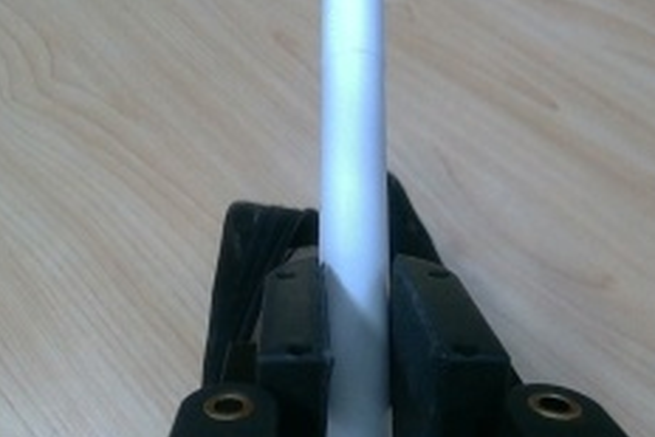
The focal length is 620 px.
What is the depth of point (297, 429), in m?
0.077
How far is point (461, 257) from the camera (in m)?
0.263
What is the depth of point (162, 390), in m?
0.254
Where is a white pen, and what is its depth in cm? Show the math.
Location: (354, 212)
Edge pixels: (323, 284), (388, 284)
Apparent size = 388 - 323 = 65 px
Physical size ≈ 1.1 cm
Depth = focal length · physical size / apparent size = 620 · 1.1 / 65 = 10.5 cm
